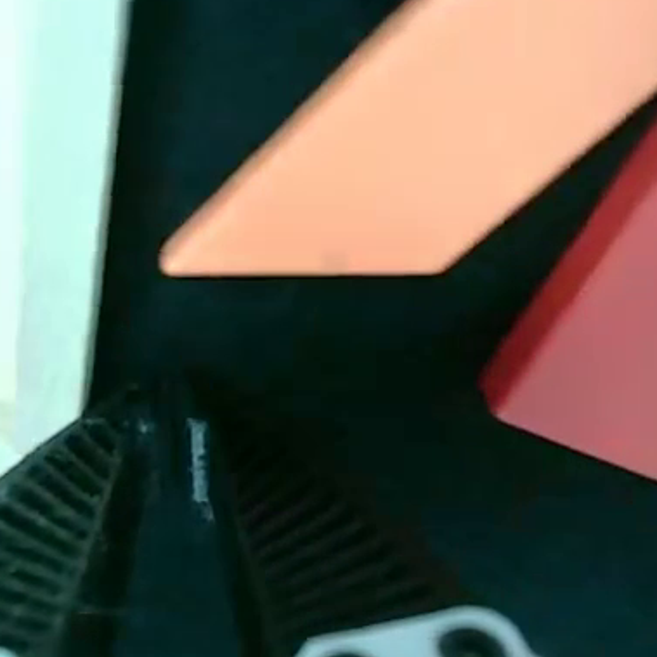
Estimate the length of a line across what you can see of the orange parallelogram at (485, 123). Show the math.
True size ≈ 2.8 cm
Edge pixels: (394, 13), (540, 189)
Size in the image = √((540 - 394)² + (189 - 13)²) = 229 px
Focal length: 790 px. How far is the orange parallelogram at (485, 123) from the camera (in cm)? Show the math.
Depth = focal length · true size / size in the image = 790 · 2.8 / 229 = 9.7 cm
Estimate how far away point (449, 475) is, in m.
0.128
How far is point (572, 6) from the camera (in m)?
0.089
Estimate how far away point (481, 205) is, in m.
0.100
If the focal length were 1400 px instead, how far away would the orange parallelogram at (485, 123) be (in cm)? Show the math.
Depth = focal length · true size / size in the image = 1400 · 2.8 / 229 = 17.1 cm
